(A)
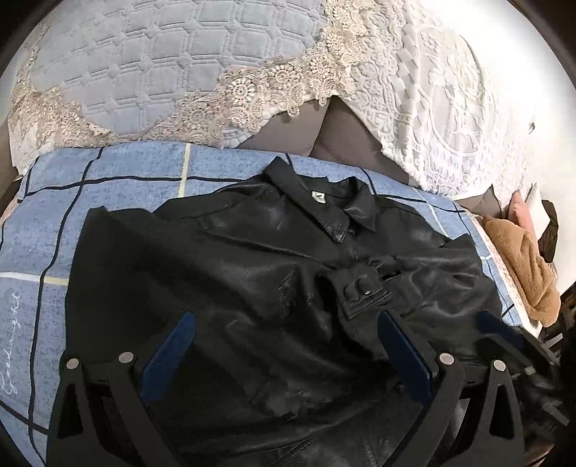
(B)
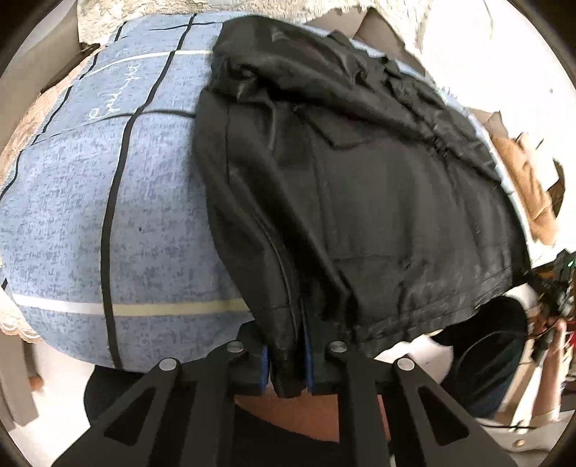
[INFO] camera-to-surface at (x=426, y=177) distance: 21.1cm
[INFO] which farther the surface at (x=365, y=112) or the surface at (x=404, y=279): The surface at (x=365, y=112)
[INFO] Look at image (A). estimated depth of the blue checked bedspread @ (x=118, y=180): 22.7cm
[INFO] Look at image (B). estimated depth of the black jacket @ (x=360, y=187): 16.7cm
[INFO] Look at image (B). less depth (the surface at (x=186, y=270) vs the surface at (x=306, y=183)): The surface at (x=186, y=270)
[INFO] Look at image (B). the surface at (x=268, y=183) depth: 12.3cm
